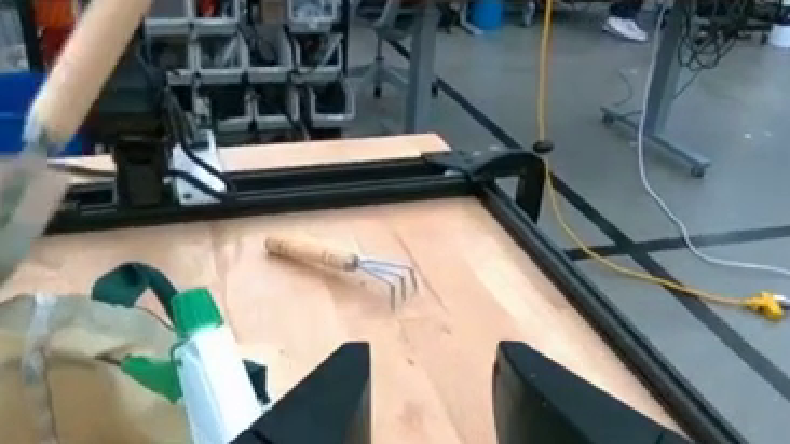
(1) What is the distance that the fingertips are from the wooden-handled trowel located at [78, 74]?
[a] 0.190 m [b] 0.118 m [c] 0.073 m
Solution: a
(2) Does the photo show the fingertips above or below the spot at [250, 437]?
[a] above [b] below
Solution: a
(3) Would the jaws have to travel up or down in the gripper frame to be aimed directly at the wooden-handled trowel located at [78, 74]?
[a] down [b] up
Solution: b
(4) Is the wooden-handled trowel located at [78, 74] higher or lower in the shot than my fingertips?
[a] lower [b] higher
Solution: b
